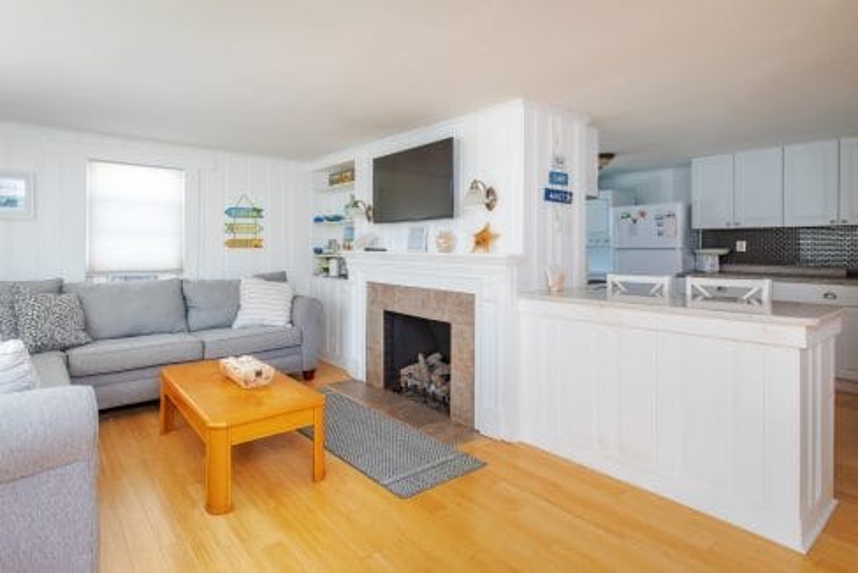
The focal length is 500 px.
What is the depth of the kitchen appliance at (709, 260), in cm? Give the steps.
Edge pixels: (694, 252), (729, 252)
Physical size ≈ 36.8 cm
Size in the image = 729 − 694 = 35 px
Distance from the camera = focal length × physical size ÷ size in the image = 500 × 36.8 ÷ 35 = 525.7 cm
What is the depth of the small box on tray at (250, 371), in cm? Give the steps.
Edge pixels: (220, 358), (269, 383)
Physical size ≈ 31.3 cm
Size in the image = √((269 − 220)² + (383 − 358)²) = 55 px
Distance from the camera = focal length × physical size ÷ size in the image = 500 × 31.3 ÷ 55 = 284.5 cm
